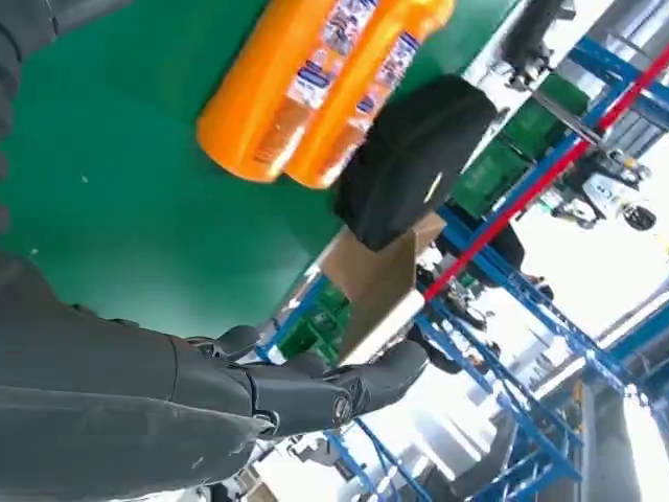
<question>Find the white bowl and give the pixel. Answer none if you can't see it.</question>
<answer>none</answer>
